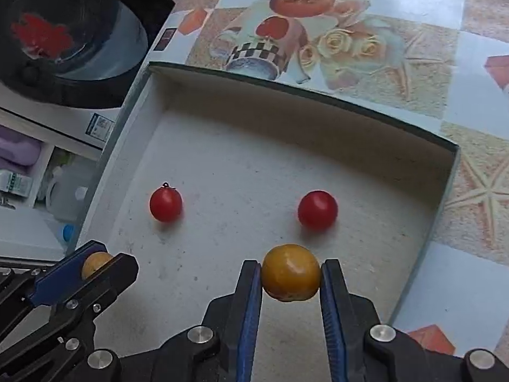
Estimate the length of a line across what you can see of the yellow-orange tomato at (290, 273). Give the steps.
True size ≈ 2.0 cm
Opposite edges: (290, 244), (290, 301)
Size in pixels = 301 − 244 = 57 px
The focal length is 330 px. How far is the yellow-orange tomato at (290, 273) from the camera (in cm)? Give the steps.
Depth = focal length × true size ÷ size in pixels = 330 × 2.0 ÷ 57 = 11.6 cm
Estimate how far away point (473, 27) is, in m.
0.165
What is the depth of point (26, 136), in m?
0.693
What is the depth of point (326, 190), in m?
0.177
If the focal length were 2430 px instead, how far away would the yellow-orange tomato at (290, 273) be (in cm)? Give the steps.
Depth = focal length × true size ÷ size in pixels = 2430 × 2.0 ÷ 57 = 85.3 cm
